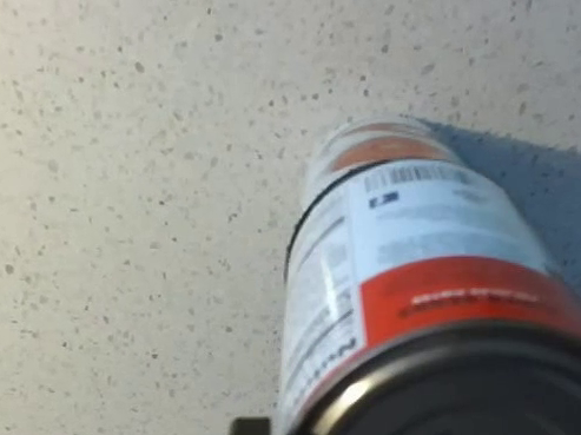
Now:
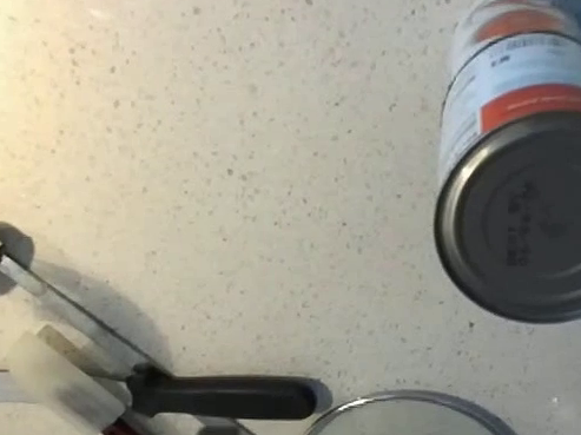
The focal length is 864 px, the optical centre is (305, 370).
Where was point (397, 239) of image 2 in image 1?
[222, 385]
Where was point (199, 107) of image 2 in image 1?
out of view
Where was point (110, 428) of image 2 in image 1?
out of view
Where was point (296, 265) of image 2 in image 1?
[86, 402]
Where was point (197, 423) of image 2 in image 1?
out of view
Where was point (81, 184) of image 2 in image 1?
out of view
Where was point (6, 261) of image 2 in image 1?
out of view
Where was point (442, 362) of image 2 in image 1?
out of view
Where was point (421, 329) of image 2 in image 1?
out of view
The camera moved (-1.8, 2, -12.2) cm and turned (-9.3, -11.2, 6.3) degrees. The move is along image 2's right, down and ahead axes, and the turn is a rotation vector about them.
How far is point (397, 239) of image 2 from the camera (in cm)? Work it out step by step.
Same point in image 1: (222, 385)
Lens distortion: small
Corrected for the turn = (222, 385) rotated by (9.3, 11.2, -6.3) degrees = (386, 243)
Parallax in x = 386 - 397 = -11 px
Pixels from centre = 386 - 305 = 81 px
Depth = (focal length × move right - pixels from centre × move ahead) / parallax = (864 × (-1.8) - 81 × (-12.2)) / (-11) = (-1555.2 - (-988.2)) / (-11) = -567 / (-11) = 51.5 cm
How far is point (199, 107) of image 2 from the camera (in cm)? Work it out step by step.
Same point in image 1: out of view, so can't triangulate
Depth ≈ 50.0 cm
